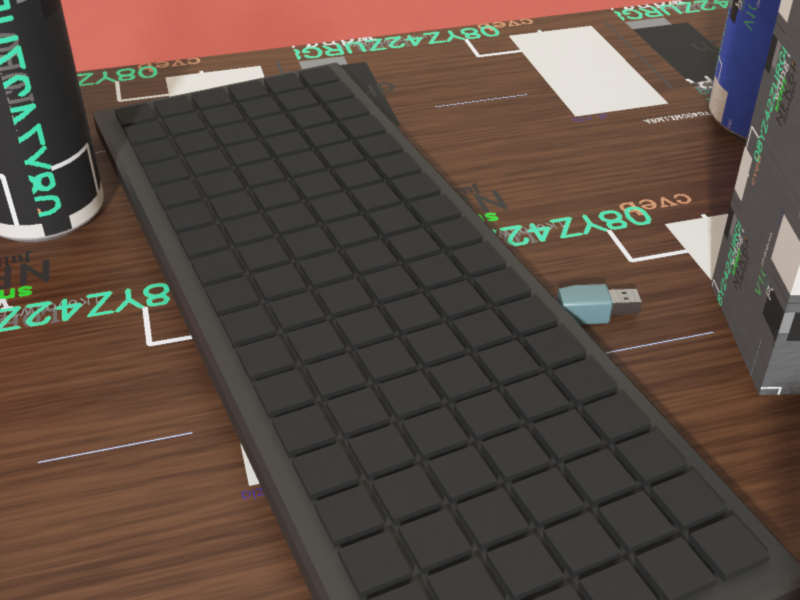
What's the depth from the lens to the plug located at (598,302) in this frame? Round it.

39 cm

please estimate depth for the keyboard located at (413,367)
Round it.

35 cm

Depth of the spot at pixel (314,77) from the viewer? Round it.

52 cm

